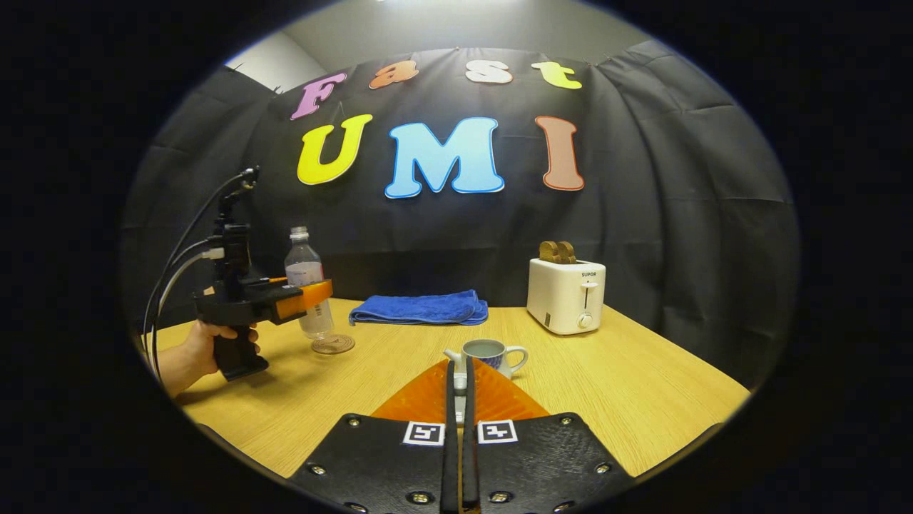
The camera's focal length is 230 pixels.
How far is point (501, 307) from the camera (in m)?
0.67
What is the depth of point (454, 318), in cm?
53.2
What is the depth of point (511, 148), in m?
0.61
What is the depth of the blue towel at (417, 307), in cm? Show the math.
True span ≈ 35.1 cm
Edge pixels: (356, 307), (487, 307)
Span in the image = 487 - 356 = 131 px
Depth = focal length * true span / span in the image = 230 * 35.1 / 131 = 61.6 cm
